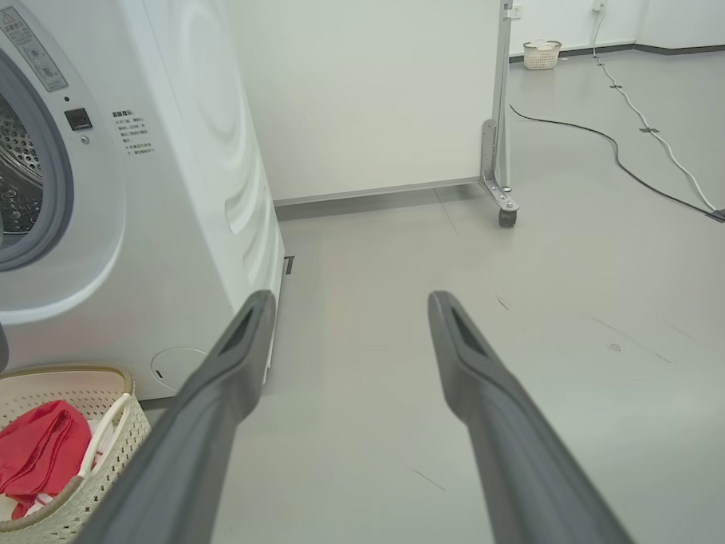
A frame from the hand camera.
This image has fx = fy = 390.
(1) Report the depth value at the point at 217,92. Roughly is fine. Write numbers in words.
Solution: sixty-four centimetres
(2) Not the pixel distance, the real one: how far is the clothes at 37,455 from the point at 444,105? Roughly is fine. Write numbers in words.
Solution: one hundred twelve centimetres
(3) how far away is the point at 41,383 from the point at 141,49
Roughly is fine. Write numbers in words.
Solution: fifty-one centimetres
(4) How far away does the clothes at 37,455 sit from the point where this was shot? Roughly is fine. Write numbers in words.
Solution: forty-six centimetres
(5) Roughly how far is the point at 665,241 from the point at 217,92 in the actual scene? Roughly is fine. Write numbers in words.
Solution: ninety-nine centimetres
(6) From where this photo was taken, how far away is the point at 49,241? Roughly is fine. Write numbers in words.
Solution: forty-eight centimetres
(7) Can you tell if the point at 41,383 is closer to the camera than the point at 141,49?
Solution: no
